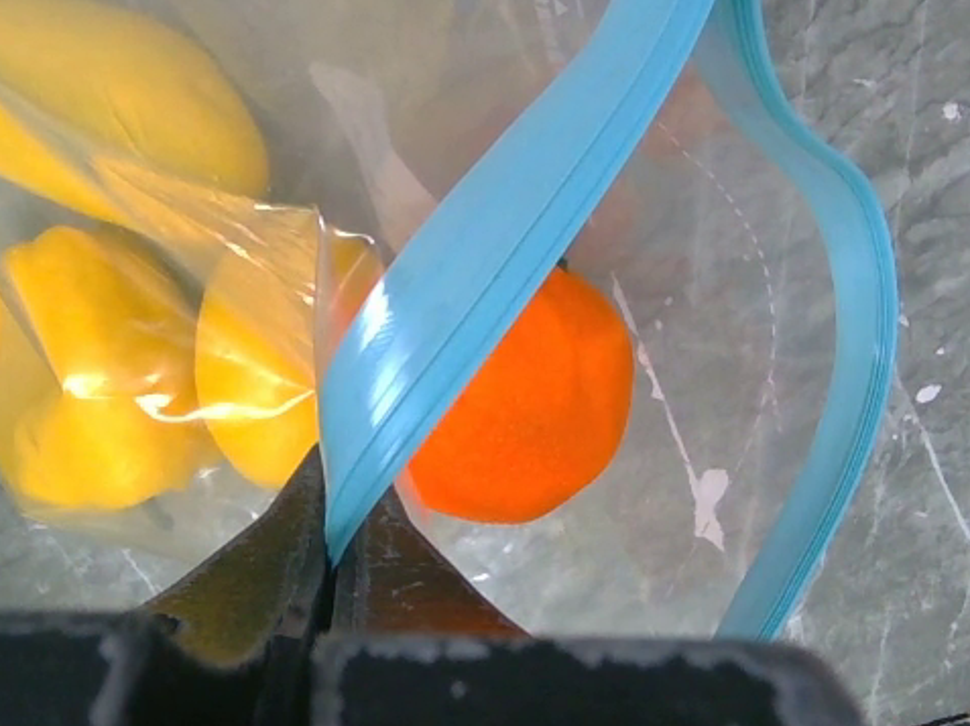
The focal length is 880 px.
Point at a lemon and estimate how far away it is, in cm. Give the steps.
Location: (92, 430)
Endpoints: (66, 228), (107, 508)
Span in pixels = √((107 - 66)² + (508 - 228)²) = 283 px
Physical span ≈ 8.8 cm
Depth = focal length · physical span / span in pixels = 880 · 8.8 / 283 = 27.4 cm
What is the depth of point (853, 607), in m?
0.329
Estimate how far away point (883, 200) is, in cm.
28.6
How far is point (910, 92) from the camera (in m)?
0.275
